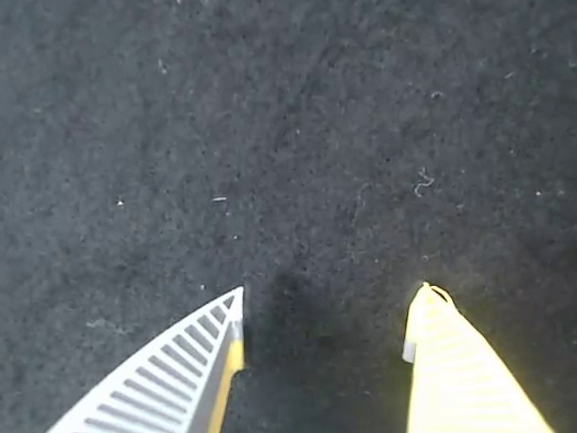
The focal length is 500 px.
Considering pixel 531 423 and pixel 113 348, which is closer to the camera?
pixel 531 423

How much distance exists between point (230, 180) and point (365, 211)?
38 millimetres

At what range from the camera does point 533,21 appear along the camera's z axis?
0.434 feet

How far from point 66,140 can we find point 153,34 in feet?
0.129

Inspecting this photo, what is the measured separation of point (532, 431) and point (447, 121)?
8.0 cm

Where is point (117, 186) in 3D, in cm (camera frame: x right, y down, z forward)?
(-4.9, -0.9, 14.2)

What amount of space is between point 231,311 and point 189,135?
53 mm

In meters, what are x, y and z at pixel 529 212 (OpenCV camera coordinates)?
(0.063, -0.001, 0.134)

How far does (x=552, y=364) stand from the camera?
136mm

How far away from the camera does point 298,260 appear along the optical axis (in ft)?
0.457

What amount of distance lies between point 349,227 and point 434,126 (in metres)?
0.035

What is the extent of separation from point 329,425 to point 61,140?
11.2cm

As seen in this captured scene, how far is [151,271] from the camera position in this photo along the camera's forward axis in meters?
0.143

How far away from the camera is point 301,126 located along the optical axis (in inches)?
5.40

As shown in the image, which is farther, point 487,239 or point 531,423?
point 487,239

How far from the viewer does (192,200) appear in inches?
5.53

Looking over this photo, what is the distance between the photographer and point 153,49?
13.9 cm

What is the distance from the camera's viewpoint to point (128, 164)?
141 mm

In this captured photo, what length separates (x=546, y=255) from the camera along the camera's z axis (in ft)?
0.442

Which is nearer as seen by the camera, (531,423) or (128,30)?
(531,423)

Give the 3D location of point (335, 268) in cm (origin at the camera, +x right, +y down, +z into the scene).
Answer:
(1.3, 1.4, 13.9)
